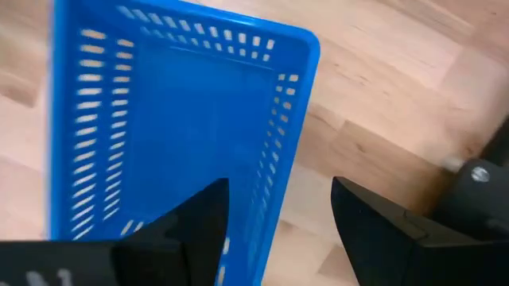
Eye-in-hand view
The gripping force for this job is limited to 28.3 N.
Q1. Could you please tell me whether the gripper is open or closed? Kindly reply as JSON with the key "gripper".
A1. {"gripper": "open"}

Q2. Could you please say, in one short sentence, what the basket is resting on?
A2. The basket is resting on a wooden surface.

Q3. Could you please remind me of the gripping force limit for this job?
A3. 28.3 N

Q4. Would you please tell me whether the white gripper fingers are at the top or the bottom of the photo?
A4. At the bottom, but they're black.

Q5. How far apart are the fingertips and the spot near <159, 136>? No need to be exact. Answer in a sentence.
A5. The spot near <159, 136> is located 0.11 meters from the end effector's fingertips.

